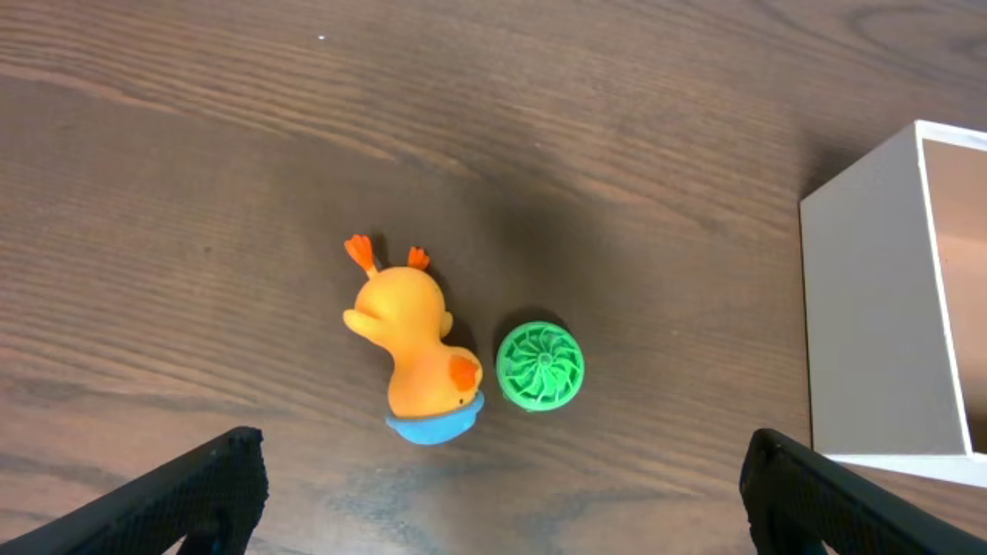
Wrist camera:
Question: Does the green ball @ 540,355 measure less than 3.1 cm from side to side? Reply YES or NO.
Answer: NO

